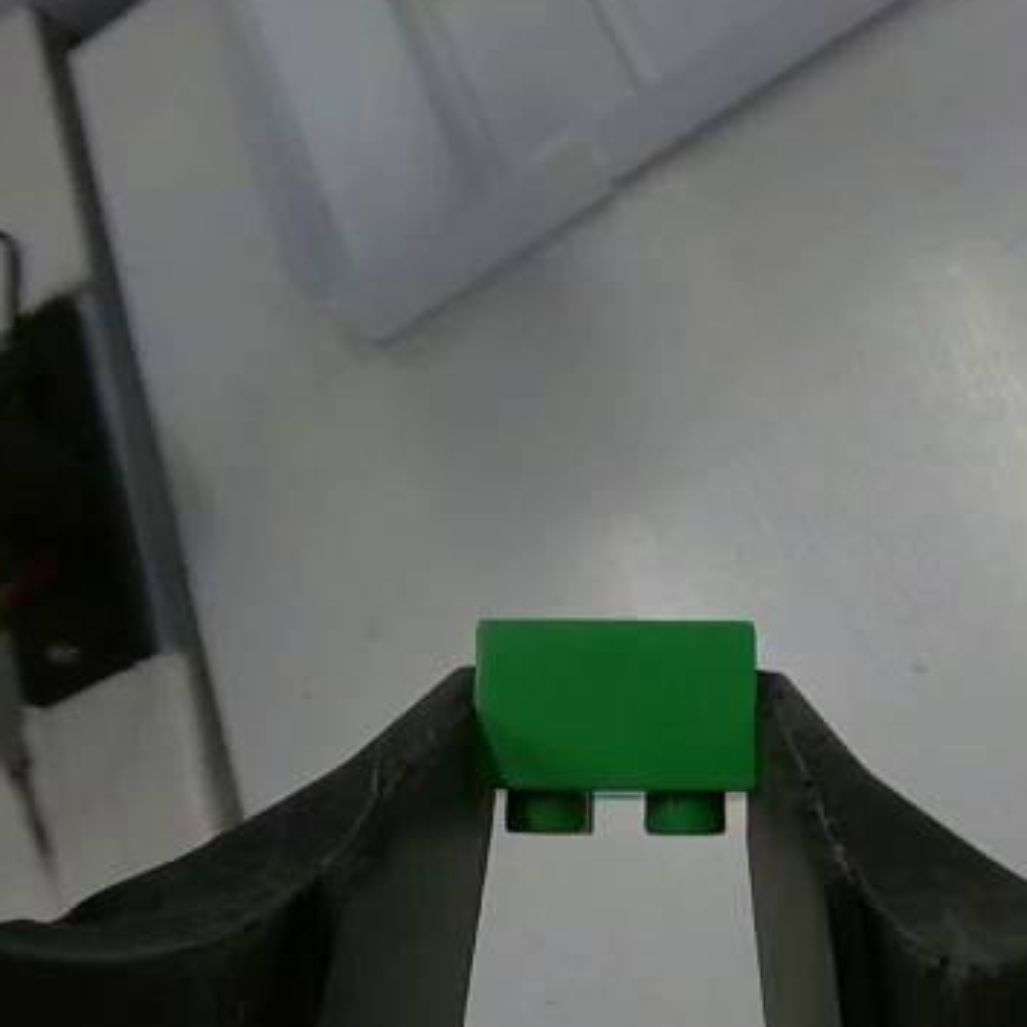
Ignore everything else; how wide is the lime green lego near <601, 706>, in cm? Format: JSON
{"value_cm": 1.9}

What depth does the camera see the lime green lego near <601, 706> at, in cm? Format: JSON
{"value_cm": 12.7}

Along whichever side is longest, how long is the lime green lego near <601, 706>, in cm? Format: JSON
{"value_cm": 3.0}

